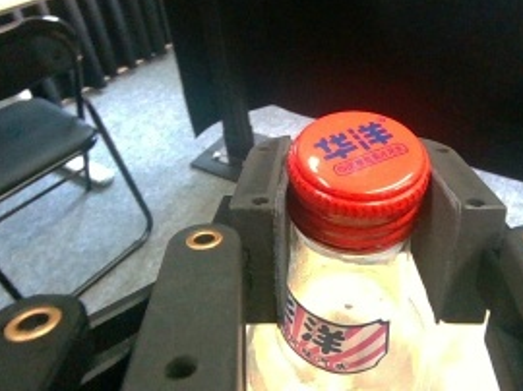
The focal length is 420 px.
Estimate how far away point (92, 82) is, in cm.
215.6
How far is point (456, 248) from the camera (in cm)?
7.9
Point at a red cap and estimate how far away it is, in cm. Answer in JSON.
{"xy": [357, 157], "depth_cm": 9.0}
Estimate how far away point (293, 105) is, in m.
1.641
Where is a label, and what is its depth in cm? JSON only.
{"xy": [341, 347], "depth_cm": 9.6}
